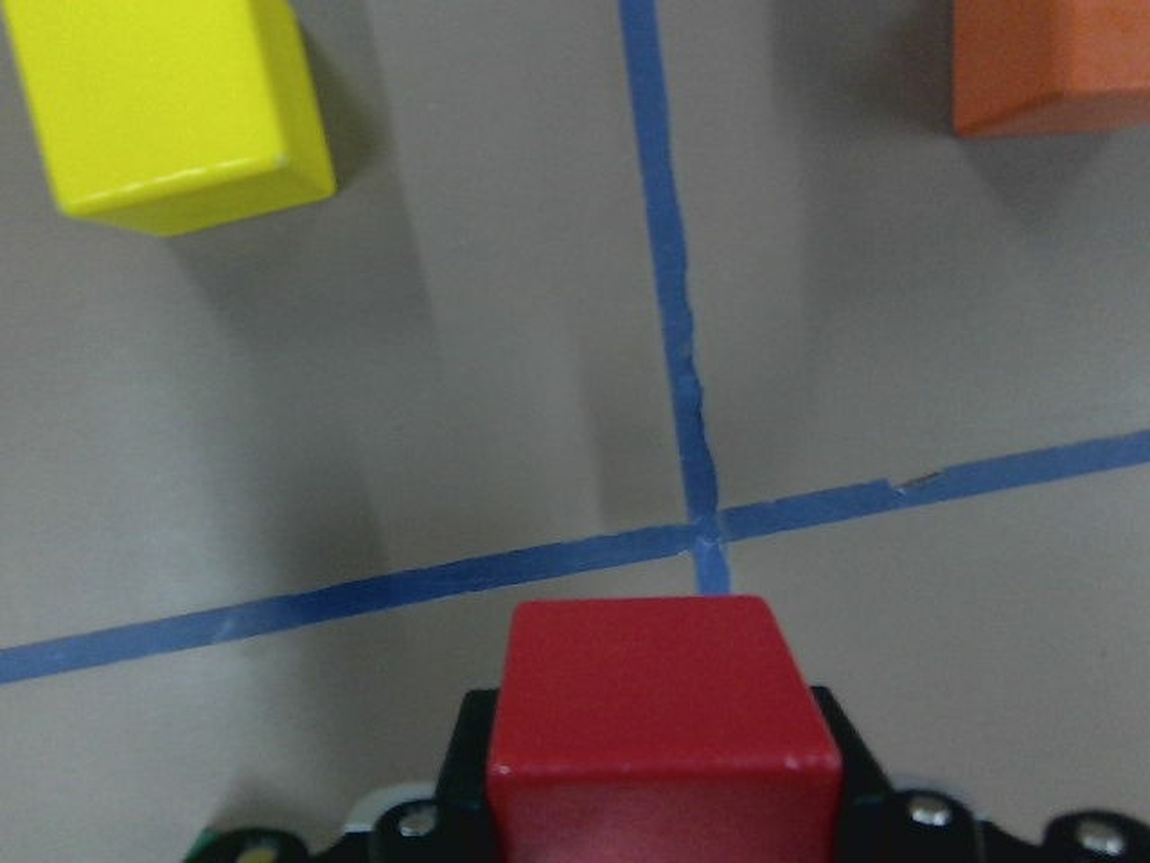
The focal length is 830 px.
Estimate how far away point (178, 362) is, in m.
0.21
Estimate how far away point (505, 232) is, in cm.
21.3
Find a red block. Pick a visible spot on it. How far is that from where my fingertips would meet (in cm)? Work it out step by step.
Where the fingertips would meet: pixel (644, 733), depth: about 16.0 cm
Red block: pixel (656, 720), depth: about 12.4 cm
Forward = object depth - fingertip depth = 12.4 - 16.0 = -3.6 cm
Right of the fingertips: about -0.1 cm
Down from the fingertips: about -1.5 cm
Straight-line distance = sqrt(forward^2 + right^2 + down^2) = sqrt((-3.6)^2 + (-0.1)^2 + (-1.5)^2) = 3.9 cm
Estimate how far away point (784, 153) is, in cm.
21.4
